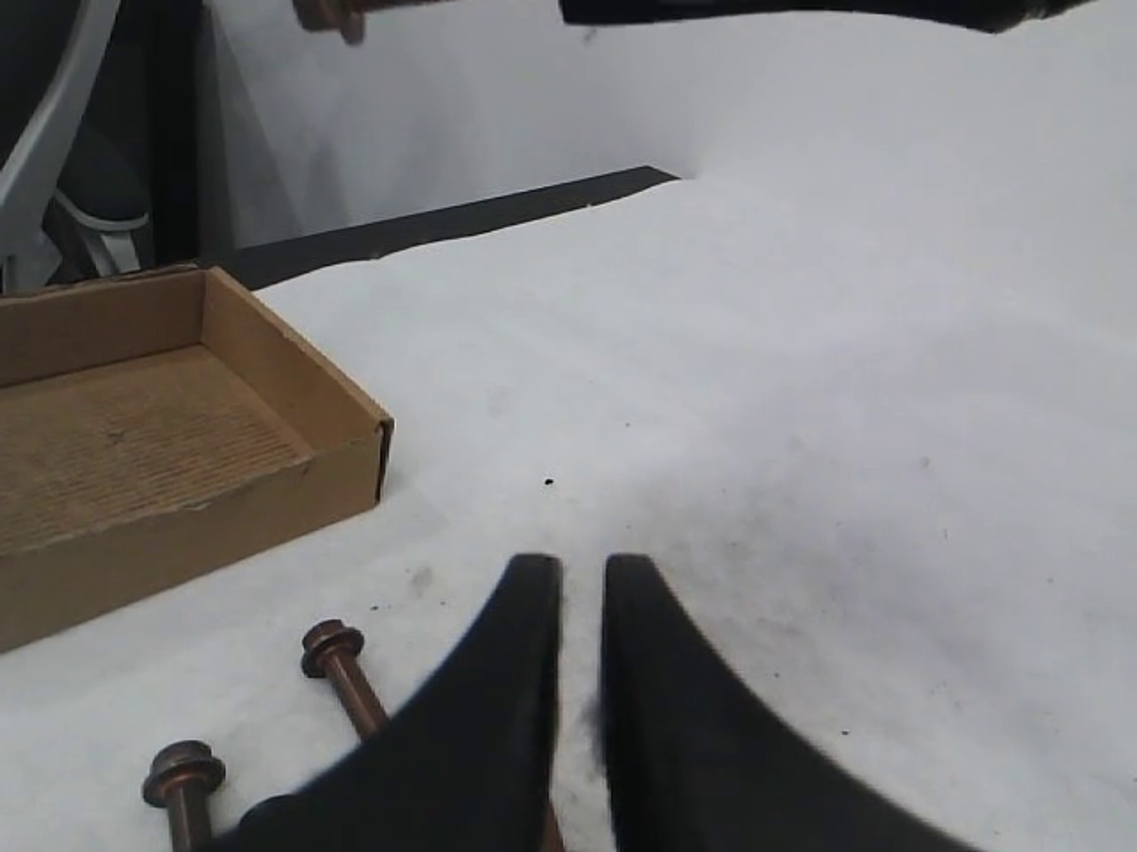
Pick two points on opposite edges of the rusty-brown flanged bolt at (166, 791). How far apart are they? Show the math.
Real size ≈ 1.7 cm
Edge pixels: (142, 787), (205, 800)
Apparent size = √((205 - 142)² + (800 - 787)²) = 64 px
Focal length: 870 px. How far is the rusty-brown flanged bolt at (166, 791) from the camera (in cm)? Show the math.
Distance = focal length × real size / apparent size = 870 × 1.7 / 64 = 23.1 cm
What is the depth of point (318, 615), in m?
0.30
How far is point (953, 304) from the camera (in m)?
0.66
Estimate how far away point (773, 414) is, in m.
0.47
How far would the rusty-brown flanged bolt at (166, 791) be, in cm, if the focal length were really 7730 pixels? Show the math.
Distance = focal length × real size / apparent size = 7730 × 1.7 / 64 = 205.3 cm
